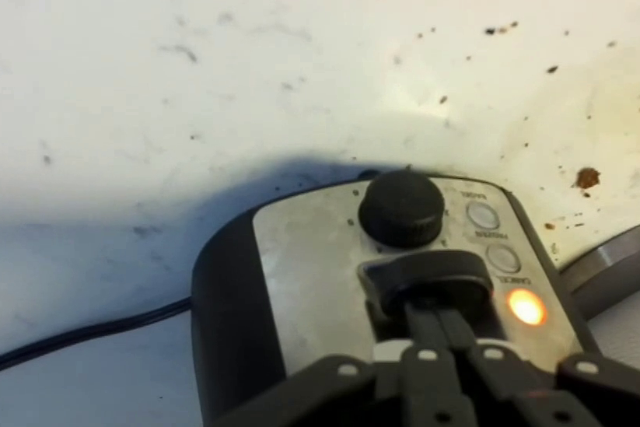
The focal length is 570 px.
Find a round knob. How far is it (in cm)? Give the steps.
Pixel: (403, 204)
Edges: (361, 202), (442, 215)
Size in the image = sqrt((442 - 361)**2 + (215 - 202)**2) = 82 px
Physical size ~ 2.7 cm
Depth = focal length * physical size / size in the image = 570 * 2.7 / 82 = 18.8 cm
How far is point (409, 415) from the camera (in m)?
0.10
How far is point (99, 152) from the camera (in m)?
0.20
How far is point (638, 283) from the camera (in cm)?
32.5
